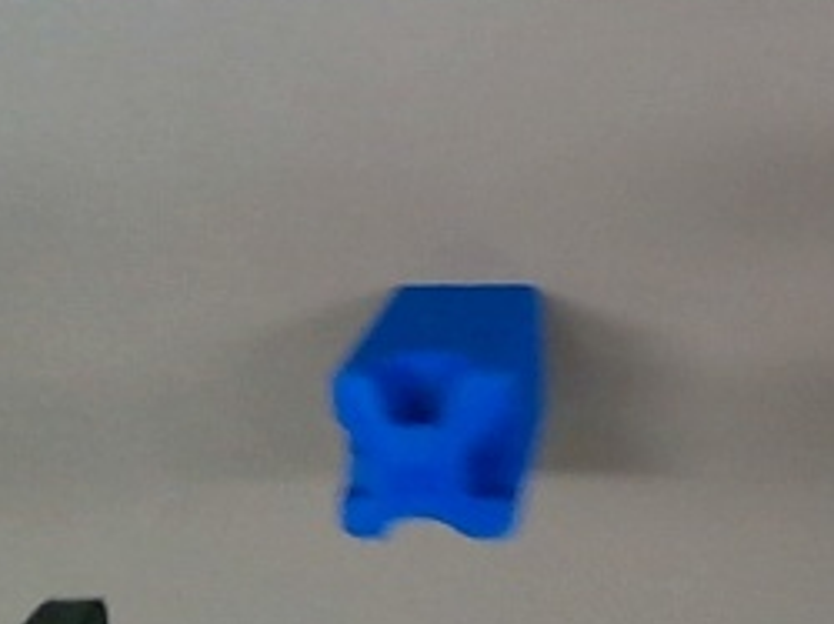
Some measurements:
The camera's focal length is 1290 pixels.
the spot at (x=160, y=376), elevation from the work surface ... 0.0 cm
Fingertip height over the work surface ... 24.1 cm
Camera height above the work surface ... 38.3 cm
